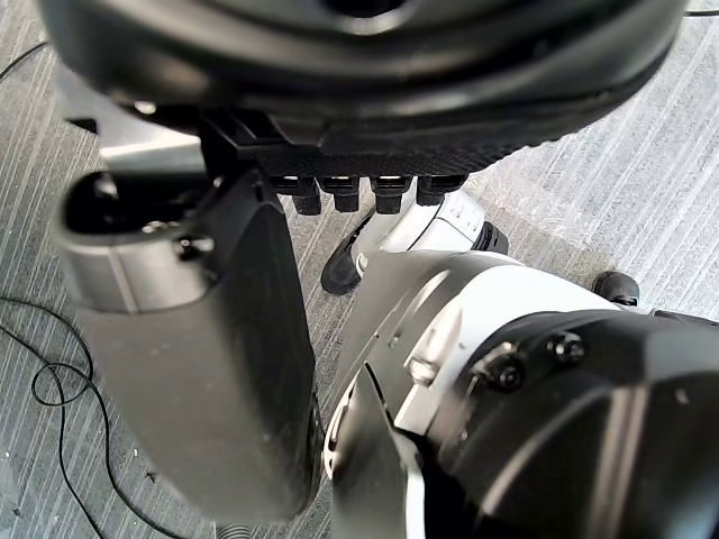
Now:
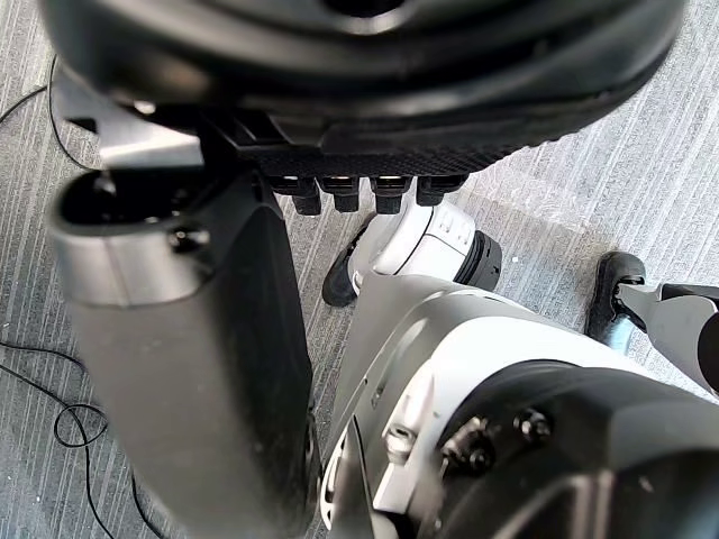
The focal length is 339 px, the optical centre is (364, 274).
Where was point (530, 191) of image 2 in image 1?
[538, 202]
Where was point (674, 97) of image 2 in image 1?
[688, 127]
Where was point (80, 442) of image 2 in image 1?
[57, 402]
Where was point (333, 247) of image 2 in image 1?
[336, 234]
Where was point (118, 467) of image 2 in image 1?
[93, 431]
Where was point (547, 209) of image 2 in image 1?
[552, 222]
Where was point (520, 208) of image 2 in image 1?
[526, 217]
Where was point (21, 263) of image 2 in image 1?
[17, 212]
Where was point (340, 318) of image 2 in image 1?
[336, 306]
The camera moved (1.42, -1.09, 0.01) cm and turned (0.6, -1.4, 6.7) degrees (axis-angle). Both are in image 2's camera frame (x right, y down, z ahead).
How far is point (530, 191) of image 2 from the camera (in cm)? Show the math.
Match in image 1: (538, 202)
Lens distortion: small
Without the rotation = (538, 202) rotated by (-0.6, 1.4, -6.7) degrees = (539, 184)
Shift in x = 539 - 530 = 9 px, too small to triangulate
Depth by eye ≈ 57.2 cm
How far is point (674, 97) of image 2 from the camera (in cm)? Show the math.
Match in image 1: (688, 127)
Lens distortion: small
Without the rotation = (688, 127) rotated by (-0.6, 1.4, -6.7) degrees = (683, 90)
Shift in x = 683 - 674 = 9 px, too small to triangulate
Depth by eye ≈ 54.1 cm
